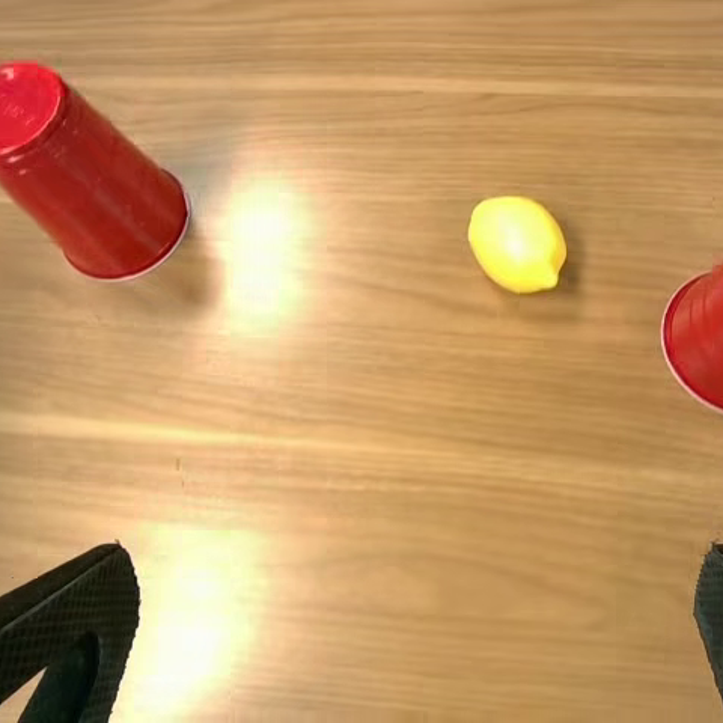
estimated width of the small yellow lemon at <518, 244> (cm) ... 6
